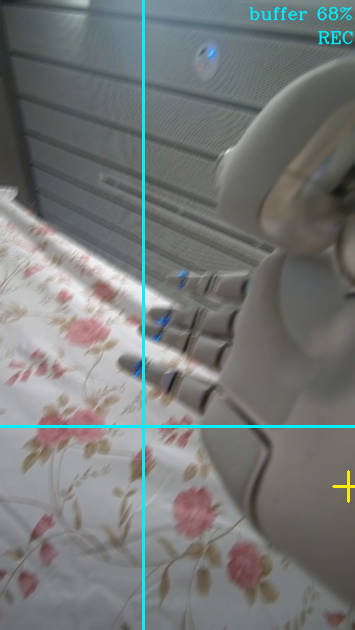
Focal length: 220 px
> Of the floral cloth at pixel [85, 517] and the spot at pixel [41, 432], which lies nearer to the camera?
floral cloth at pixel [85, 517]
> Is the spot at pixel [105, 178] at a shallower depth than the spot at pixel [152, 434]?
no
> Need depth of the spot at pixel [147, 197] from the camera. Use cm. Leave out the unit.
138.0
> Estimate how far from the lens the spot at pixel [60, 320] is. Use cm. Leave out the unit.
53.3
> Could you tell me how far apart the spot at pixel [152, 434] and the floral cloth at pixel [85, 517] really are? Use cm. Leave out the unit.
13.5
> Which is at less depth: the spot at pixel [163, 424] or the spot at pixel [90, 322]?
spot at pixel [163, 424]
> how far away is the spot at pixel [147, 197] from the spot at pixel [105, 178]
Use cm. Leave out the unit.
33.9
